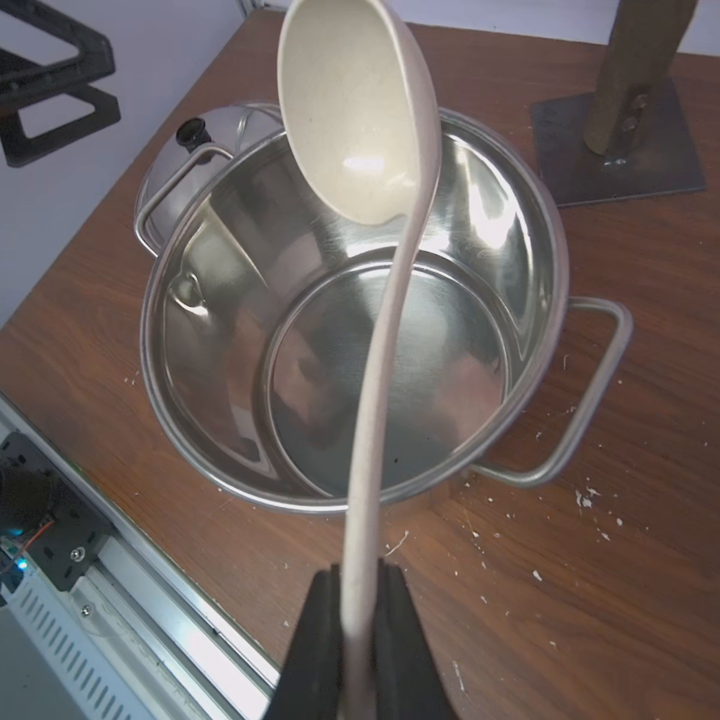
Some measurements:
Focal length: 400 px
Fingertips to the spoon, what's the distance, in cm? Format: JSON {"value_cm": 17.0}
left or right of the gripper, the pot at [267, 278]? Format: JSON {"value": "left"}
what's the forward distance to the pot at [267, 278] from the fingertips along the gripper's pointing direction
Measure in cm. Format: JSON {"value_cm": 31.3}
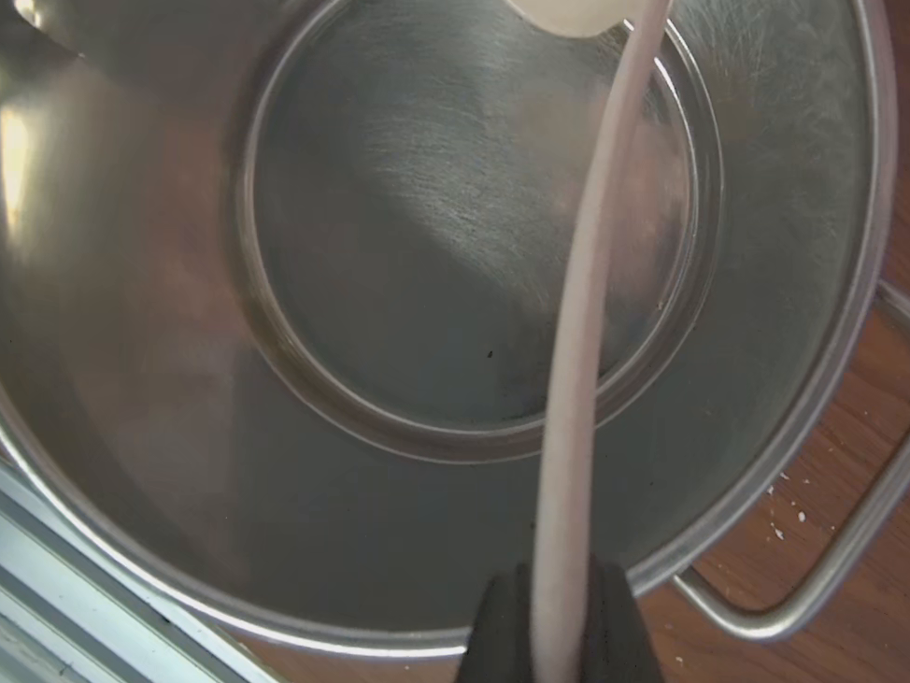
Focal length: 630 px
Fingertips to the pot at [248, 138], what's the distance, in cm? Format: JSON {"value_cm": 28.8}
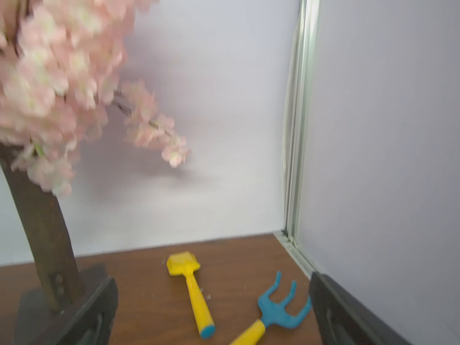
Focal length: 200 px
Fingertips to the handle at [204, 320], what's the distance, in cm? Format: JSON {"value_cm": 27.6}
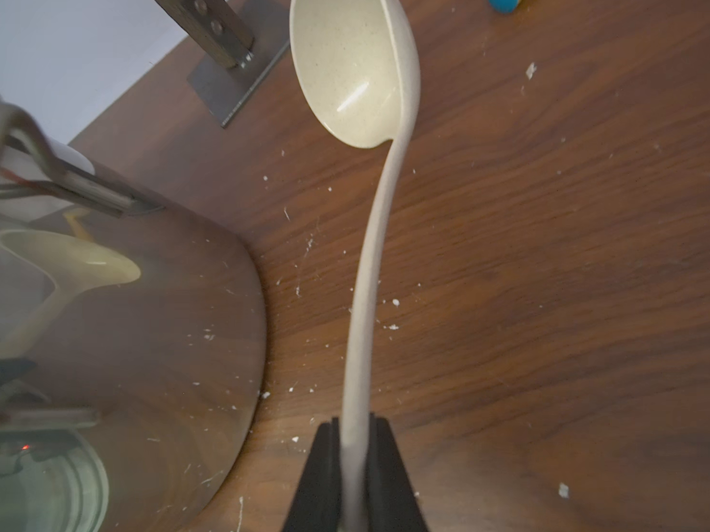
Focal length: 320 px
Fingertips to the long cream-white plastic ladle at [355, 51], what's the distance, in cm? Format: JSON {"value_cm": 16.3}
